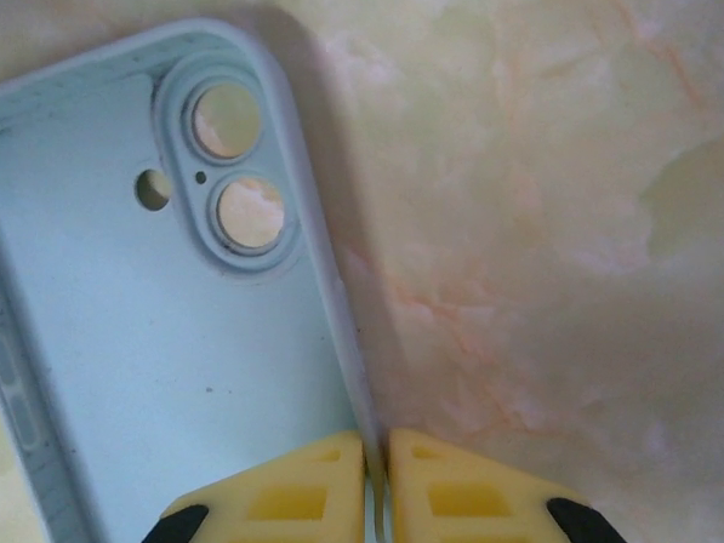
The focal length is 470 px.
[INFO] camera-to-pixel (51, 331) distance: 10.1 cm
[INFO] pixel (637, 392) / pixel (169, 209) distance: 9.4 cm
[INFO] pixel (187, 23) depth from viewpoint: 8.2 cm
